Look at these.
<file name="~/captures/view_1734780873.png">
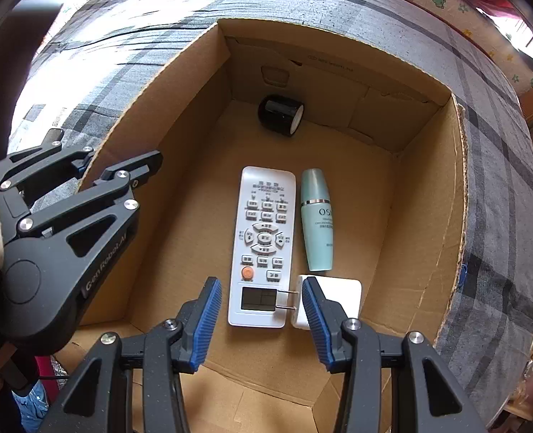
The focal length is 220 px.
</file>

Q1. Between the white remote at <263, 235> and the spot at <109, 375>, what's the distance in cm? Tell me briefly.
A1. Around 14.5cm, point to point.

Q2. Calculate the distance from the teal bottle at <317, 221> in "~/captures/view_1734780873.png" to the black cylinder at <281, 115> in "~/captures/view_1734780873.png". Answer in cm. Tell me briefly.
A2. approx 10.7cm

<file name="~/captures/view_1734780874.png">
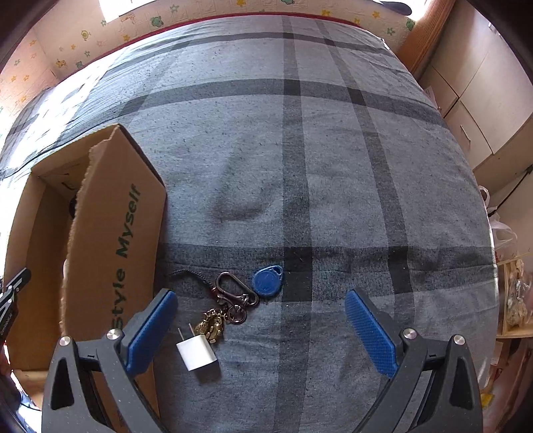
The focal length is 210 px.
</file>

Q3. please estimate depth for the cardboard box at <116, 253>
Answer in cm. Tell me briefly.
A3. 13.3cm.

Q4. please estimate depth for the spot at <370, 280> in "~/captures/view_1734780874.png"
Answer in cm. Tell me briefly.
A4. Close to 18.3cm.

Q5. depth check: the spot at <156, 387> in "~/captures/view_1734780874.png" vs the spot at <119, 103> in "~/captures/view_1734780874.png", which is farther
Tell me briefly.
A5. That's the spot at <119, 103> in "~/captures/view_1734780874.png".

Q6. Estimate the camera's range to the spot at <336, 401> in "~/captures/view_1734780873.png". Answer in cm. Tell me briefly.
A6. Depth: 12.2cm.

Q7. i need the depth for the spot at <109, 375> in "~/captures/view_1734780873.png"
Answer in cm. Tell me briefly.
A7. Roughly 4.0cm.

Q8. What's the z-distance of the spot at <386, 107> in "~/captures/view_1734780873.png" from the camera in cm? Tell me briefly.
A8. Maybe 16.5cm.

